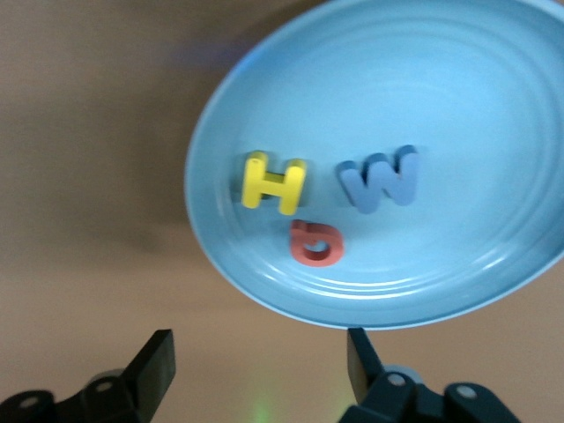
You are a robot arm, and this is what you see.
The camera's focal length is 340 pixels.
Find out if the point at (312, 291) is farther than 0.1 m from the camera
Yes.
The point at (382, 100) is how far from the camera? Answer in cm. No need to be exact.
About 15 cm.
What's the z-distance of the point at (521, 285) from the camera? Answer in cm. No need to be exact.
About 19 cm.
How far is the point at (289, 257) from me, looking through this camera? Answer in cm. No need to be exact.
About 21 cm.
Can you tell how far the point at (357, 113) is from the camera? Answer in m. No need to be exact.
About 0.15 m.
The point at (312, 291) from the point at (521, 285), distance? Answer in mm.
About 121 mm.
